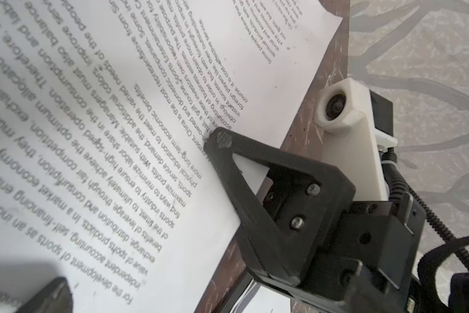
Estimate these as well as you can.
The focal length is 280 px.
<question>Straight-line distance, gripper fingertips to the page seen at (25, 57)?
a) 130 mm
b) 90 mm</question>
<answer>b</answer>
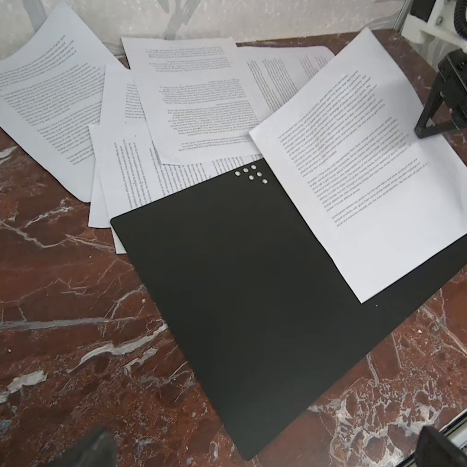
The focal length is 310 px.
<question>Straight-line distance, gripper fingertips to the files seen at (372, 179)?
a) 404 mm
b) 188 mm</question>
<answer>a</answer>
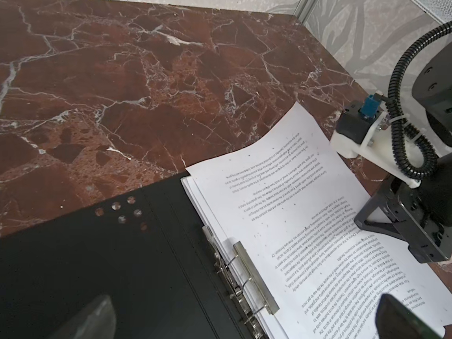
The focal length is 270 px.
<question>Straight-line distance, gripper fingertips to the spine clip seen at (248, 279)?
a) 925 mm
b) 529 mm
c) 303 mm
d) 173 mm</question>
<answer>d</answer>
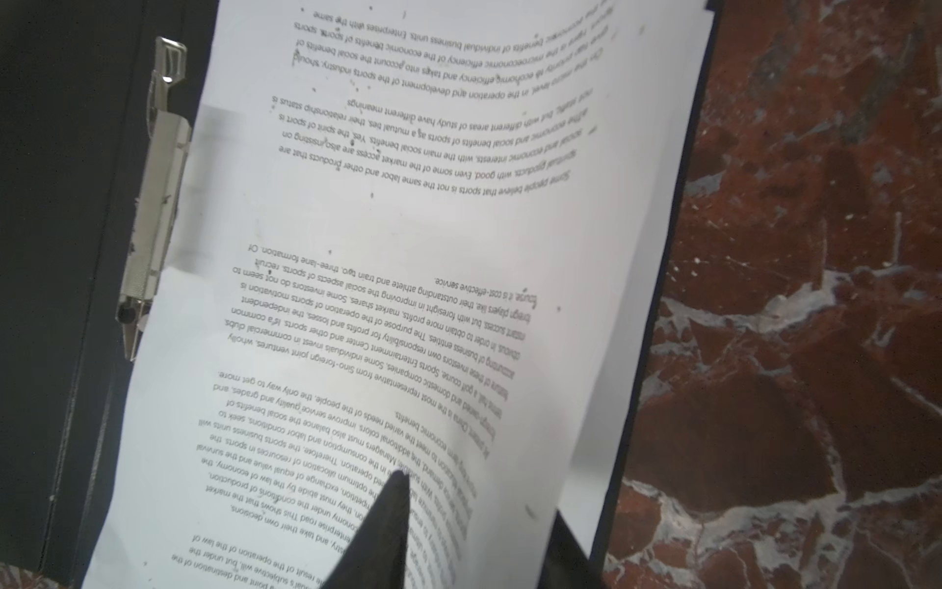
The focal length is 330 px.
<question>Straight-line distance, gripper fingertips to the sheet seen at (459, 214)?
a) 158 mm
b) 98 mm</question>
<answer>b</answer>
